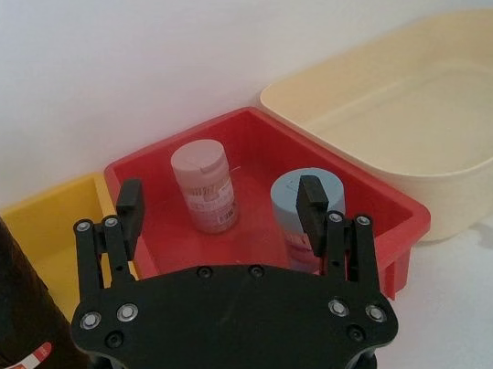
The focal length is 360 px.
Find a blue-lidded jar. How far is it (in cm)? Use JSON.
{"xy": [284, 197], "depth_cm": 25.6}
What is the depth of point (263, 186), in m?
0.409
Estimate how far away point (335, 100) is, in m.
0.500
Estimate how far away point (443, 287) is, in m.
0.267
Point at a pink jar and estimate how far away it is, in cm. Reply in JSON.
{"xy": [205, 184], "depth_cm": 32.3}
